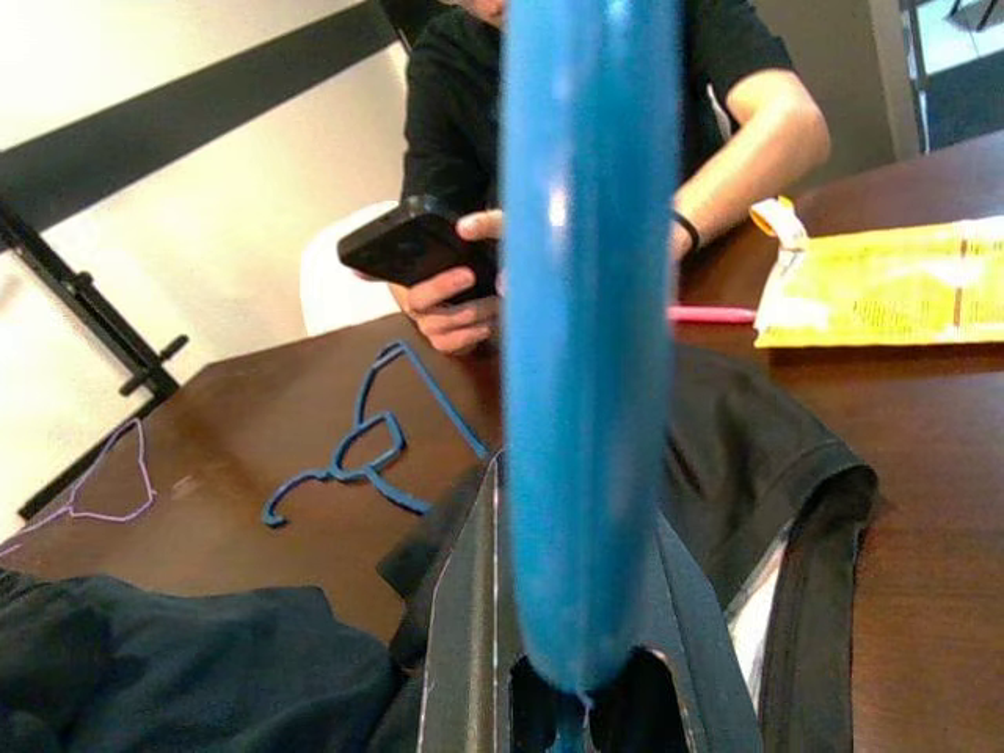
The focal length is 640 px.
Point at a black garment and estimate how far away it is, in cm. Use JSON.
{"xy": [451, 132], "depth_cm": 80.7}
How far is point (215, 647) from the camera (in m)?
0.26
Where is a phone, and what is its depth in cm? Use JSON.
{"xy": [410, 243], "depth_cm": 41.8}
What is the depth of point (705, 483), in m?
0.30
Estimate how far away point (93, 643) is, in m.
0.24
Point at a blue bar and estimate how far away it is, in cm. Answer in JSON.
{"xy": [590, 132], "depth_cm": 4.6}
